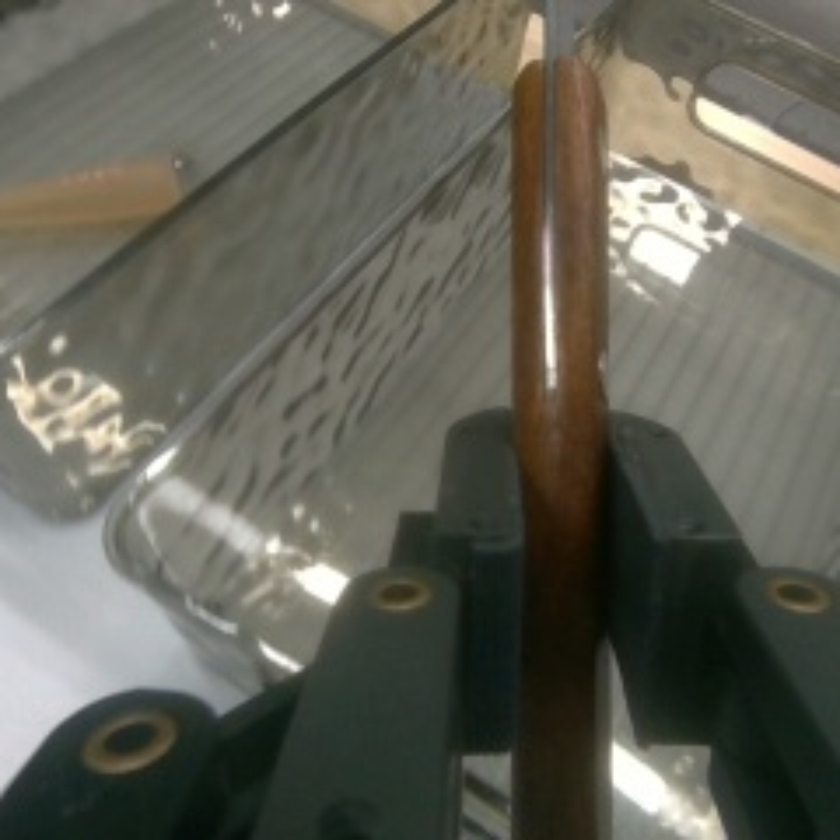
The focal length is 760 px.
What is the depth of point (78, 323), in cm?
17.0
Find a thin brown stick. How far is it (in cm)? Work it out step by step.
Pixel: (558, 253)
Edges: (519, 449), (603, 449)
Span in pixels = 603 − 519 = 84 px
Actual span ≈ 1.0 cm
Depth = focal length × actual span / span in pixels = 760 × 1.0 / 84 = 9.0 cm
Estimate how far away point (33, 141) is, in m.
0.281
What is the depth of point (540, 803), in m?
0.085
